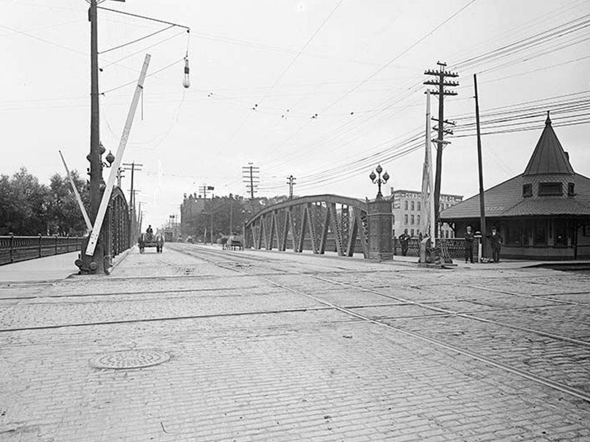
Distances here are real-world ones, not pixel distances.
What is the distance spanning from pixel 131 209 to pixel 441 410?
6265cm

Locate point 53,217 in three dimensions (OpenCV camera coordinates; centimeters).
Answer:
(-1937, -26, 4342)

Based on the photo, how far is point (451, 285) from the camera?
519 inches

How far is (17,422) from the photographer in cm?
363

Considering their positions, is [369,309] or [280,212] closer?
[369,309]

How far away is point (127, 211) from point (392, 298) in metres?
39.1

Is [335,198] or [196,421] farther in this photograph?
[335,198]

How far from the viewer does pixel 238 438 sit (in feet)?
10.6

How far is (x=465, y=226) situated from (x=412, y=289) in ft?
78.7

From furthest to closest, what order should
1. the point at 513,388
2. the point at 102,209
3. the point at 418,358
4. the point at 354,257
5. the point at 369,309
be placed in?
the point at 354,257 → the point at 102,209 → the point at 369,309 → the point at 418,358 → the point at 513,388

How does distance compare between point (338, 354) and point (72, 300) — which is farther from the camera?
point (72, 300)

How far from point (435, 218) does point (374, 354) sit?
67.2 feet

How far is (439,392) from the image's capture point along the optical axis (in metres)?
4.02

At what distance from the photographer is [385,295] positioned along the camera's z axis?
431 inches

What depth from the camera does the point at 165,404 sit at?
155 inches

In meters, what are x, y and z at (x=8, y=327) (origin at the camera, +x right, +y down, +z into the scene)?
(-3.92, 1.49, 7.39)

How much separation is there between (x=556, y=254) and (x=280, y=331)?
26227mm

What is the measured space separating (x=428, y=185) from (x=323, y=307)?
47.5 ft

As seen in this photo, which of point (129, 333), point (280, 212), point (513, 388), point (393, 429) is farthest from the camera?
point (280, 212)

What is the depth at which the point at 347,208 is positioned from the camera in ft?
124

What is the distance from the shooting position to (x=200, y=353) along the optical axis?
5695 millimetres

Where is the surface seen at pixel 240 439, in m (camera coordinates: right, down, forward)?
(-0.34, 1.38, 3.21)

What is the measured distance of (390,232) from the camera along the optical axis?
28338mm
